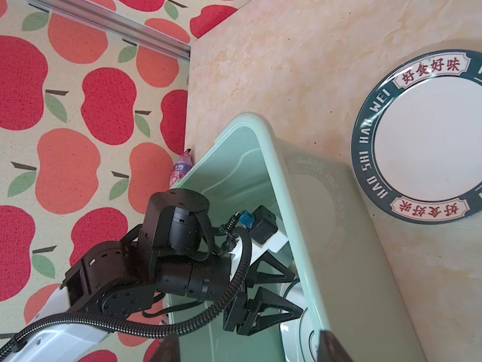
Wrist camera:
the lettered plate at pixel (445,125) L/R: right
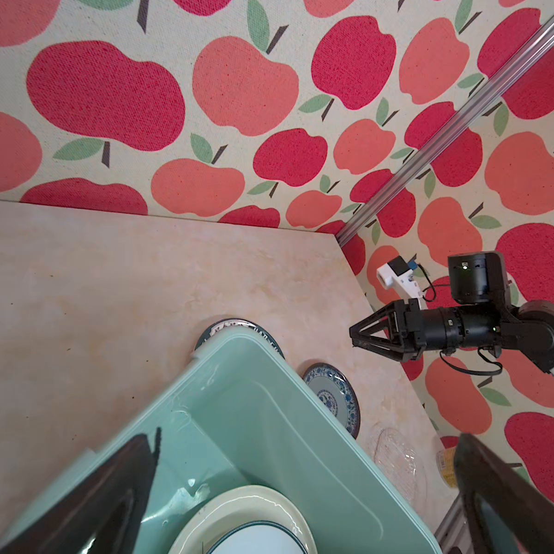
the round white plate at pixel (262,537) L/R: left
